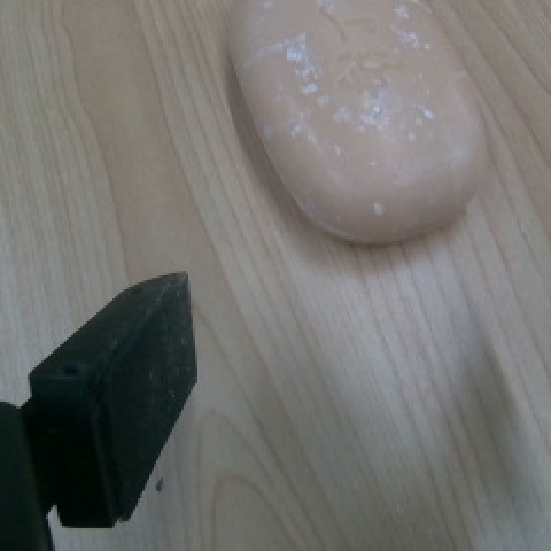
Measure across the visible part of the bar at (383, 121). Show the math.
Real size ≈ 5.7 cm
Endpoints: (253, 121), (480, 121)
Size in pixels = 480 − 253 = 227 px
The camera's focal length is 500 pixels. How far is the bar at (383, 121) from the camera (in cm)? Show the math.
Depth = focal length × real size / size in pixels = 500 × 5.7 / 227 = 12.6 cm
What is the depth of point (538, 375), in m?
0.128
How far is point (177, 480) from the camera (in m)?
0.115
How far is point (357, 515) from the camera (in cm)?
11.5
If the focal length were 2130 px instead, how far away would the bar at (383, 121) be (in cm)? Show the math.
Depth = focal length × real size / size in pixels = 2130 × 5.7 / 227 = 53.5 cm
